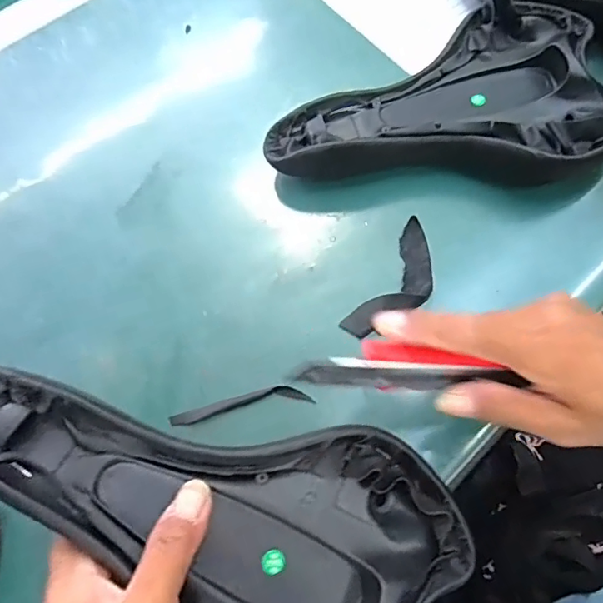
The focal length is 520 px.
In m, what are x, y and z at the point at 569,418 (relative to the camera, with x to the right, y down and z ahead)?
(0.123, 0.053, 0.227)

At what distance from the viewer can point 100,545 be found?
0.25m

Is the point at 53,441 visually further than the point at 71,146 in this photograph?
No

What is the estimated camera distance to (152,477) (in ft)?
0.86

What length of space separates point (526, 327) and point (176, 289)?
24.0cm

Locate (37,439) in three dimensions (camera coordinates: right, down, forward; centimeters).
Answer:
(-11.9, 6.2, 26.4)

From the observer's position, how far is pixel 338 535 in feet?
0.86

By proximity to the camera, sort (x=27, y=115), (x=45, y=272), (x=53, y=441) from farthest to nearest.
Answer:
(x=27, y=115), (x=45, y=272), (x=53, y=441)

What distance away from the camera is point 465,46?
0.37 m

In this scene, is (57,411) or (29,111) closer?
(57,411)

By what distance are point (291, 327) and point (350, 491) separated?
12.2 cm

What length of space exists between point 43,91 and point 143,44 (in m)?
0.09

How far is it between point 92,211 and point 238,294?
0.414 ft

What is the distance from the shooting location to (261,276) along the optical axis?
1.216 ft

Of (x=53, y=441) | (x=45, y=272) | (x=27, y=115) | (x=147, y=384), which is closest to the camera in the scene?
(x=53, y=441)

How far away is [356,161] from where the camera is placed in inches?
14.50

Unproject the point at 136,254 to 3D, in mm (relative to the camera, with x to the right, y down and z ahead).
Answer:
(-113, -35, 386)

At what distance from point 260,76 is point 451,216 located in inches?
7.98

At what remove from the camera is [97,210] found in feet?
1.31

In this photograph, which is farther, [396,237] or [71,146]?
[71,146]

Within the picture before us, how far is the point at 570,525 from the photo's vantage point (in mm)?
402

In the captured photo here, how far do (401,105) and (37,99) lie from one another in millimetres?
295

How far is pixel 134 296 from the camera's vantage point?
0.38 m
